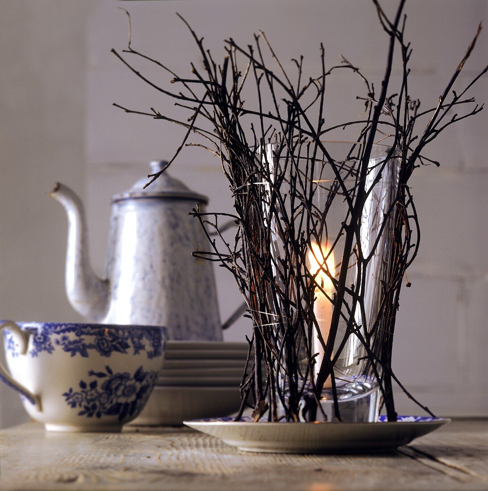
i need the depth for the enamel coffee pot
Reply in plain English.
From the lens, the enamel coffee pot is about 87.8 centimeters away.
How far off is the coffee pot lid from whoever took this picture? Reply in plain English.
The coffee pot lid is at a depth of 88.1 centimeters.
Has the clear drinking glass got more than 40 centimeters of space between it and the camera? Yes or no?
Yes.
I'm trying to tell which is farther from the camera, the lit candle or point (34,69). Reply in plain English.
Given the lit candle and point (34,69), the farther one from the lens is point (34,69).
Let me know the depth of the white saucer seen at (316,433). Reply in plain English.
From where the picture was taken, the white saucer seen at (316,433) is about 55.5 centimeters away.
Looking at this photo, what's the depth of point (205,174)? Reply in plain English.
From the lens, point (205,174) is about 114.3 centimeters away.
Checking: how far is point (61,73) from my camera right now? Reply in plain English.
In this image, the depth of point (61,73) is roughly 115.8 centimeters.
